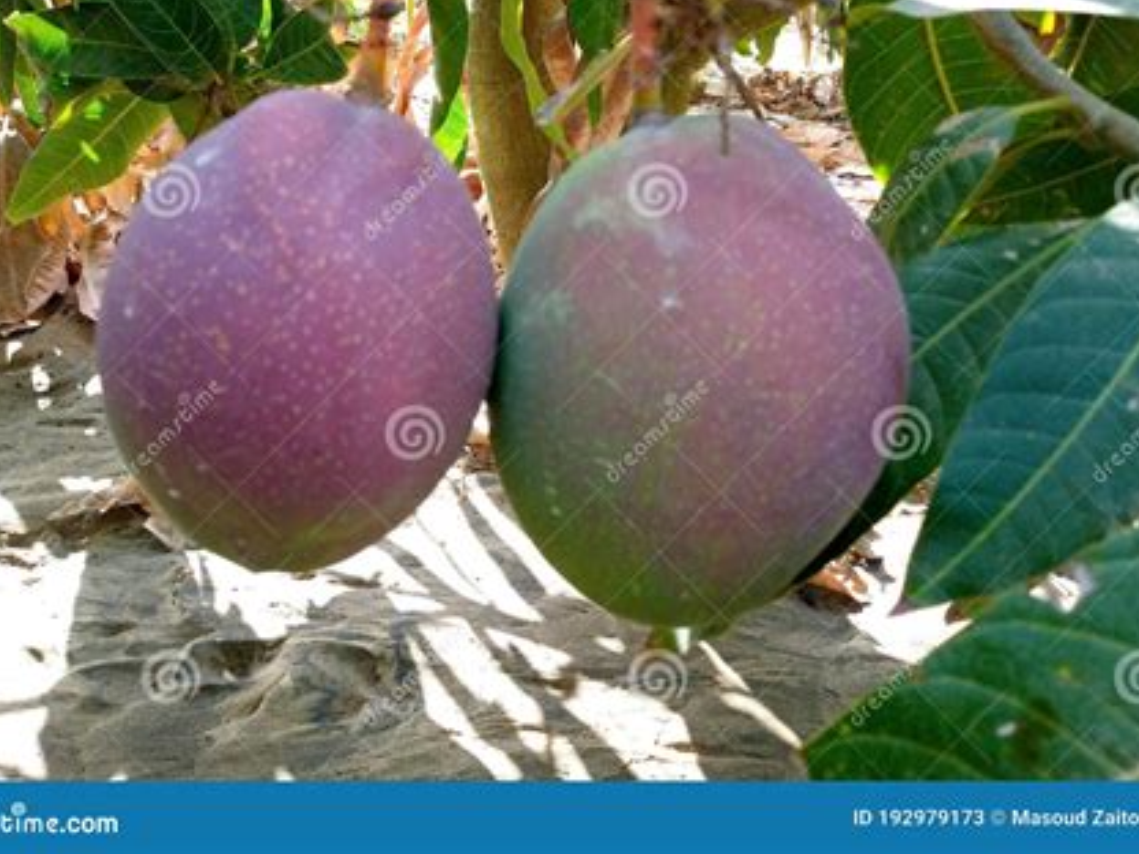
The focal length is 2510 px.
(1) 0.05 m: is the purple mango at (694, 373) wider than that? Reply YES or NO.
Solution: YES
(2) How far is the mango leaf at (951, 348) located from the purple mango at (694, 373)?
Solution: 0.132 m
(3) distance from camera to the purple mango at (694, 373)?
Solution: 0.531 m
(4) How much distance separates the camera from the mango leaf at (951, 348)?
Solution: 0.641 m
